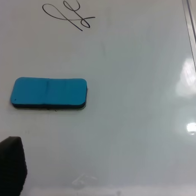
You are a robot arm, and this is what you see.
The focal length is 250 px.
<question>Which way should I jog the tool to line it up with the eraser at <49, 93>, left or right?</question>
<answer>left</answer>
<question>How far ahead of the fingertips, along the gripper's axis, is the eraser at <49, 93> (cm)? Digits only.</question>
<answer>25.2</answer>
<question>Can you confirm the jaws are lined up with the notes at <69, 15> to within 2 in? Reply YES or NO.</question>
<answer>NO</answer>
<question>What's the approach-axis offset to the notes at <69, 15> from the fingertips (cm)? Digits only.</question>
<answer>43.2</answer>
